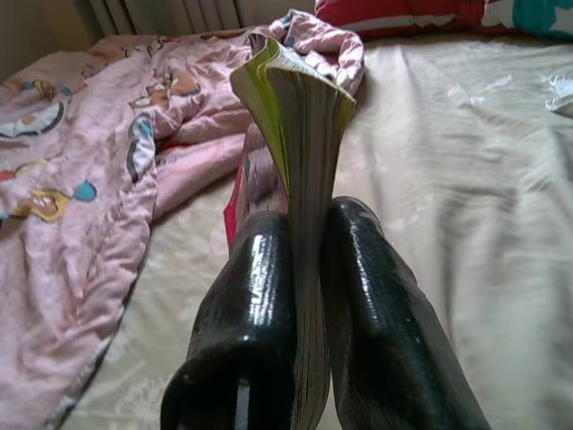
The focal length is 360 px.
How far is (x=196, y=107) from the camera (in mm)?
623

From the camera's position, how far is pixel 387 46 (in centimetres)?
85.7

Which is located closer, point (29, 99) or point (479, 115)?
point (479, 115)

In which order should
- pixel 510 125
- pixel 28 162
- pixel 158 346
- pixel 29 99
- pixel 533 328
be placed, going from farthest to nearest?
pixel 29 99 → pixel 28 162 → pixel 510 125 → pixel 158 346 → pixel 533 328

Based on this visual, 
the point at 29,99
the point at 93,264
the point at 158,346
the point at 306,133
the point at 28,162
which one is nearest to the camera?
the point at 306,133

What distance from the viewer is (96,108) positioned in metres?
0.767

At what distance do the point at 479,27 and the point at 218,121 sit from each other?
646mm

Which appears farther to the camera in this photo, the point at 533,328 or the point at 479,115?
the point at 479,115

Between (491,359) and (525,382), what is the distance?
22 mm

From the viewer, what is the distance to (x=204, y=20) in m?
1.374

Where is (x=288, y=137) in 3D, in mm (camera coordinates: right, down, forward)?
(1, -17, 83)

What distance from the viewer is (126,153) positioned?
0.483 meters

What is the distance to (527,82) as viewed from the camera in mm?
592

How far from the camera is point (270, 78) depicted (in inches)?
3.23

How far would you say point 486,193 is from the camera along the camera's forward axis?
15.62 inches

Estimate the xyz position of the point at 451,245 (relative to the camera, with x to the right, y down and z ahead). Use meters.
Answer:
(0.163, 0.032, 0.343)

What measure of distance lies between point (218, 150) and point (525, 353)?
0.429 meters

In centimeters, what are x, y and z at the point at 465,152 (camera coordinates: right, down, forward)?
(24.1, -7.8, 46.8)

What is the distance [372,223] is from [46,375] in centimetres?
32.2

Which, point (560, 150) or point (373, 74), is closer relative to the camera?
point (560, 150)

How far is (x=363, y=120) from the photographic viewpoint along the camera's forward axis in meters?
0.584

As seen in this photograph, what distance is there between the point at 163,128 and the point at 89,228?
215 mm

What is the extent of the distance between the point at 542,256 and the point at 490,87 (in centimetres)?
40.4
